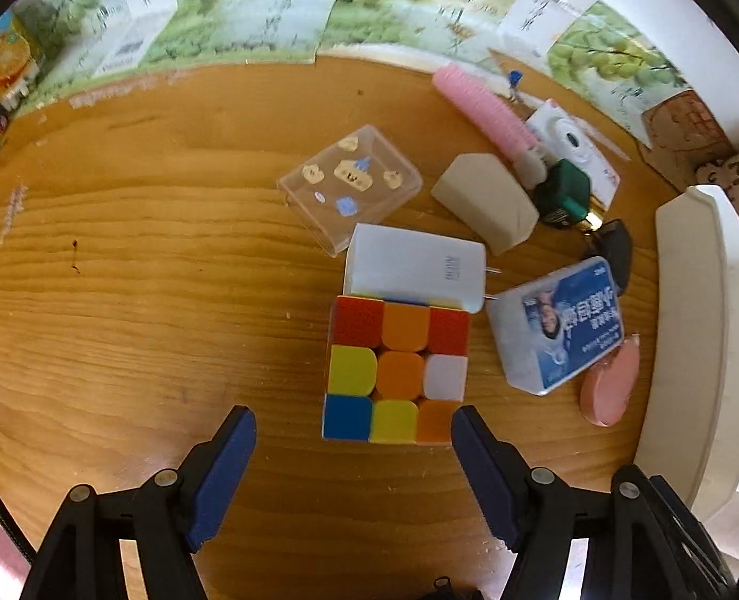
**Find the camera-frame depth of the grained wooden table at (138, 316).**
6.1 in.

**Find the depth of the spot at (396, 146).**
7.4 in.

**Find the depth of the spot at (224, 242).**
6.6 in.

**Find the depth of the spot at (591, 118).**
9.1 in.

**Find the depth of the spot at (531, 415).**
7.3 in.

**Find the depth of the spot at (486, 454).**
3.3 in.

